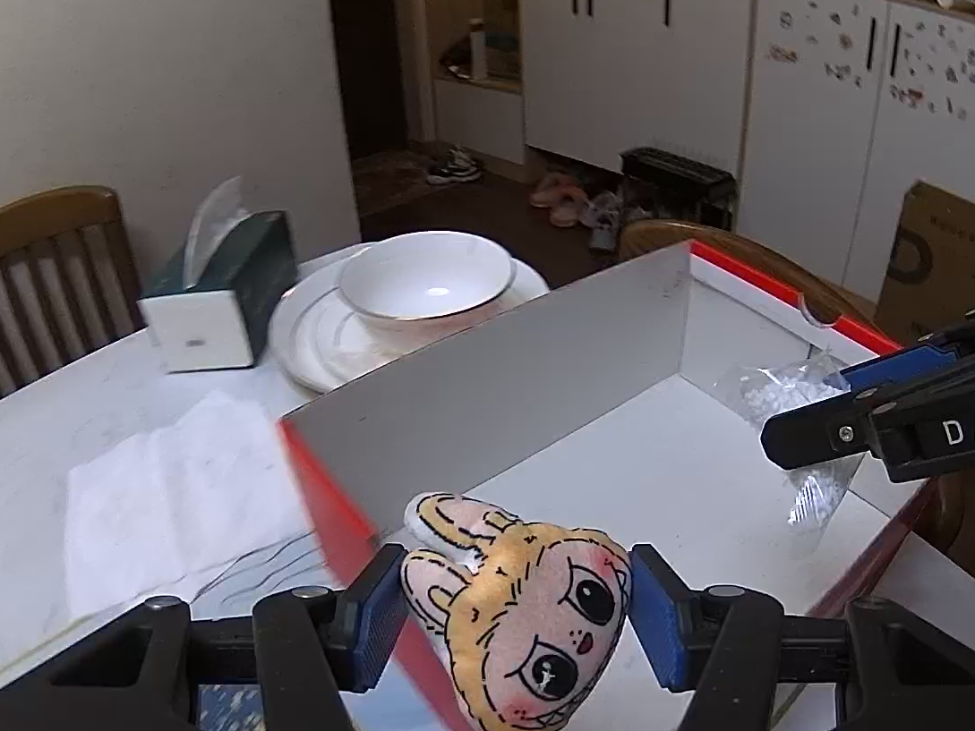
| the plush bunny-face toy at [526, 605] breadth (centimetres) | 4.4 |
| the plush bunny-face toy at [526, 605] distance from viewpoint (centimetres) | 12.9 |
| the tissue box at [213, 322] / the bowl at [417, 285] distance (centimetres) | 16.4 |
